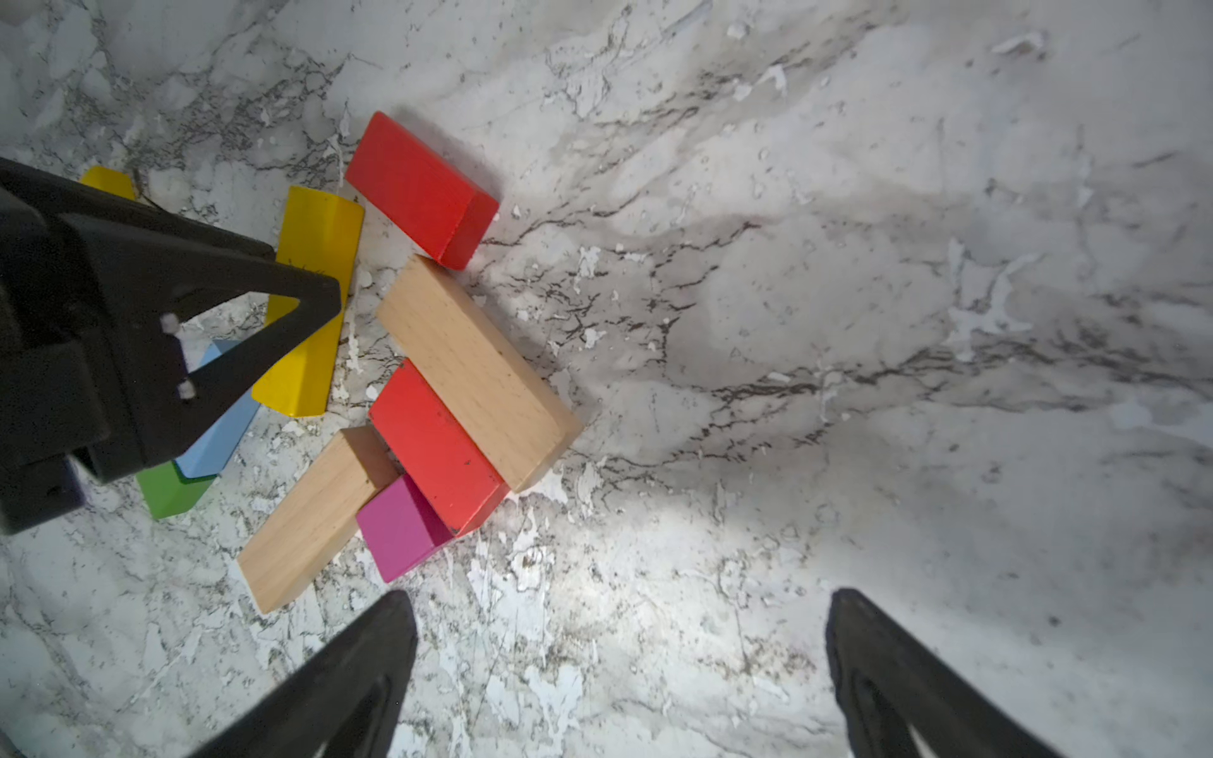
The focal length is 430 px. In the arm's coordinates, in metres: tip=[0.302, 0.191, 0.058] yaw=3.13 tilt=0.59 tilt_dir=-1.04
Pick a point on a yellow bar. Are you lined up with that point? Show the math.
Yellow bar: pixel (322, 222)
Where the gripper would land: (661, 541)
Offset right in the image: about -0.141 m
Offset up in the image: about 0.111 m
Image right, in the arm's axes = (cos(yaw), sin(yaw)) = (cos(3.13), sin(3.13)) = (-1.000, 0.012)
Image up, in the arm's axes = (-sin(yaw), cos(yaw)) = (-0.012, -1.000)
Move = offset right * image right + offset up * image up = -0.141 * (-1.000, 0.012) + 0.111 * (-0.012, -1.000) = (0.140, -0.113) m
New position = tip + move = (0.302, 0.191) + (0.140, -0.113) = (0.442, 0.078) m
Length of the move = sqrt(0.140^2 + (-0.113)^2) = 0.180 m
Lined up (within 0.02 m)? 0.180 >= 0.02, so no
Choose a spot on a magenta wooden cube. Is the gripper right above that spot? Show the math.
Magenta wooden cube: pixel (406, 532)
Where the gripper would land: (661, 541)
Offset right in the image: about -0.097 m
Offset up in the image: about -0.004 m
Image right, in the arm's axes = (cos(yaw), sin(yaw)) = (cos(3.13), sin(3.13)) = (-1.000, 0.012)
Image up, in the arm's axes = (-sin(yaw), cos(yaw)) = (-0.012, -1.000)
Move = offset right * image right + offset up * image up = -0.097 * (-1.000, 0.012) + (-0.004) * (-0.012, -1.000) = (0.097, 0.003) m
New position = tip + move = (0.302, 0.191) + (0.097, 0.003) = (0.399, 0.194) m
Length of the move = sqrt(0.097^2 + 0.003^2) = 0.097 m
Lined up (within 0.02 m)? 0.097 >= 0.02, so no
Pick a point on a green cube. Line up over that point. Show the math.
Green cube: pixel (170, 493)
Where the gripper would land: (661, 541)
Offset right in the image: about -0.248 m
Offset up in the image: about -0.003 m
Image right, in the arm's axes = (cos(yaw), sin(yaw)) = (cos(3.13), sin(3.13)) = (-1.000, 0.012)
Image up, in the arm's axes = (-sin(yaw), cos(yaw)) = (-0.012, -1.000)
Move = offset right * image right + offset up * image up = -0.248 * (-1.000, 0.012) + (-0.003) * (-0.012, -1.000) = (0.248, 0.000) m
New position = tip + move = (0.302, 0.191) + (0.248, 0.000) = (0.550, 0.191) m
Length of the move = sqrt(0.248^2 + 0.000^2) = 0.248 m
Lined up before moving (within 0.02 m)? 0.248 >= 0.02, so no
